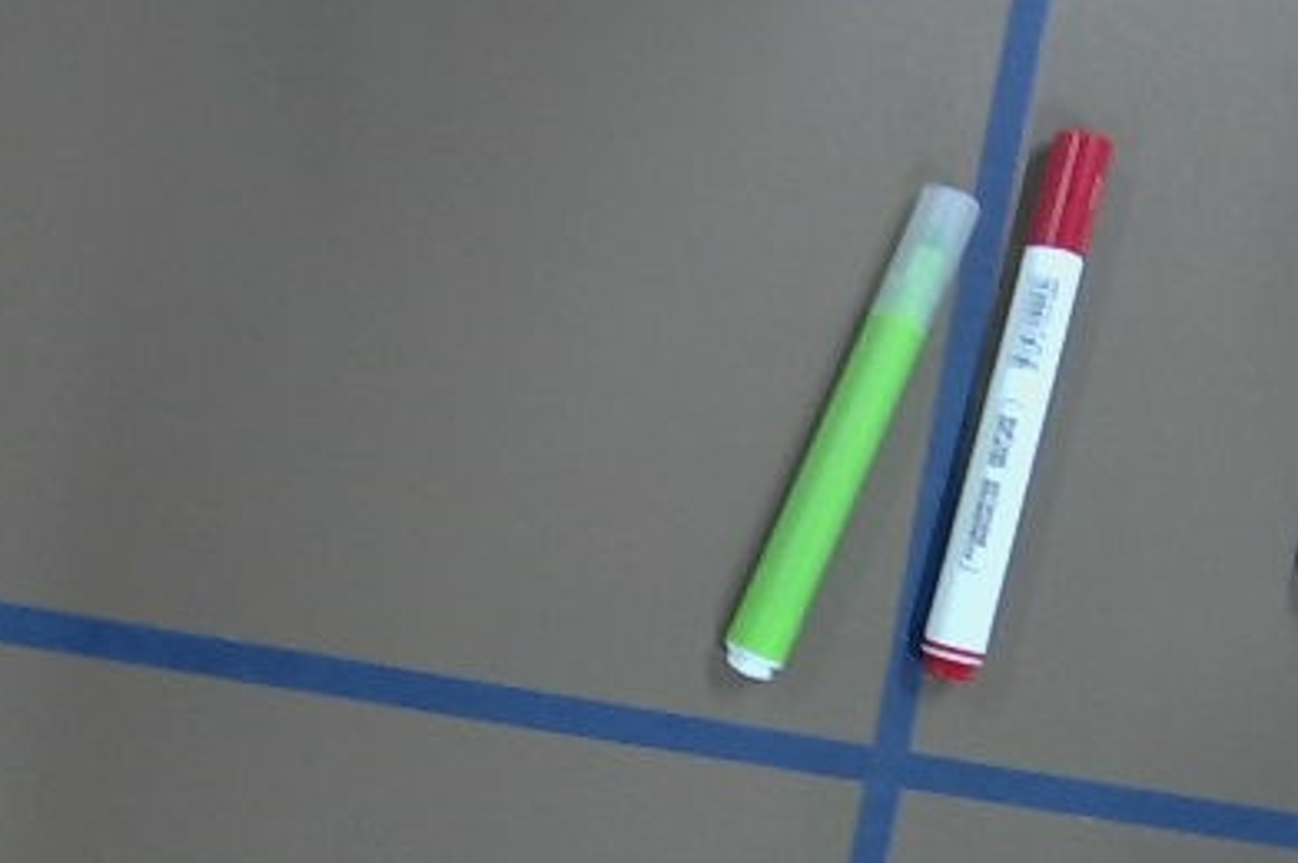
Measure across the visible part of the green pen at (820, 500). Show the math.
Physical size: about 13.4 cm
Edges: (744, 676), (956, 189)
Size in pixels = sqrt((956 - 744)^2 + (676 - 189)^2) = 531 px
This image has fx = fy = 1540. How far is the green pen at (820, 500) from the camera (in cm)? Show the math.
Distance = focal length * physical size / size in pixels = 1540 * 13.4 / 531 = 38.9 cm
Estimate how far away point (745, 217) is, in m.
0.39
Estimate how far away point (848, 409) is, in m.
0.39
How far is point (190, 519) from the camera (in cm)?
37.8
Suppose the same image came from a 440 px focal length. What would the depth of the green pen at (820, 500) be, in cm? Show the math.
Distance = focal length * physical size / size in pixels = 440 * 13.4 / 531 = 11.1 cm
